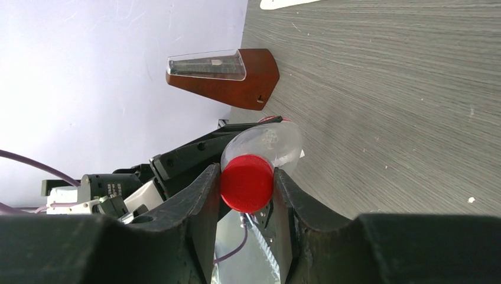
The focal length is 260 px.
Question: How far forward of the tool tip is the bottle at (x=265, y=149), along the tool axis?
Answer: 3.6cm.

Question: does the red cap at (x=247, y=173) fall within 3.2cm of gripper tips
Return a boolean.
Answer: True

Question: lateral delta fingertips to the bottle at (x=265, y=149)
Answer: Right: 1.3cm.

